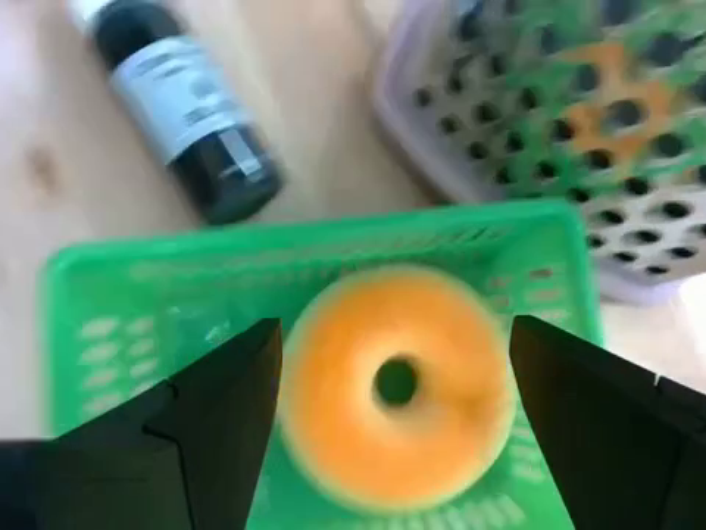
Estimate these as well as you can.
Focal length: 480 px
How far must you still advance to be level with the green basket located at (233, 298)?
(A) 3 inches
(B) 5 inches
A
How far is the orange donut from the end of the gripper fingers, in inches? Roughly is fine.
2 inches
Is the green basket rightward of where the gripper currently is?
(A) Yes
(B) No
B
